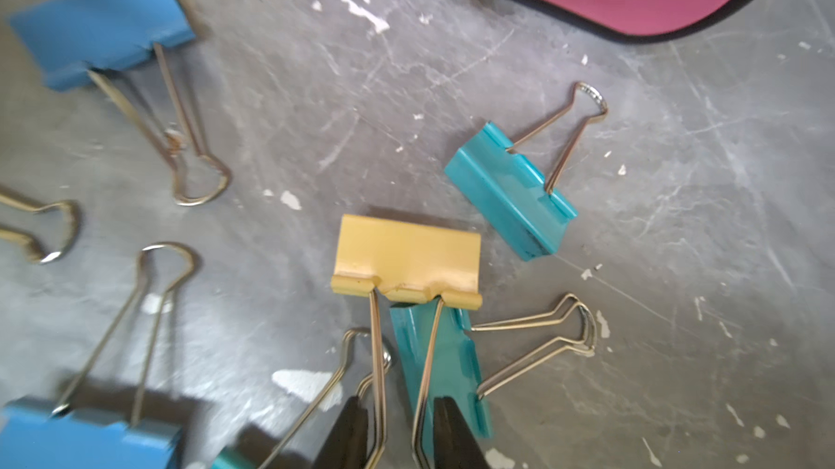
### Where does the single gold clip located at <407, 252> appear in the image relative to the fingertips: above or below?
Above.

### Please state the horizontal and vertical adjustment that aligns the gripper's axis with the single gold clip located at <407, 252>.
Right by 0.4 centimetres / up by 3.3 centimetres.

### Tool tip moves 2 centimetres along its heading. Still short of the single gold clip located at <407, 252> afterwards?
Yes.

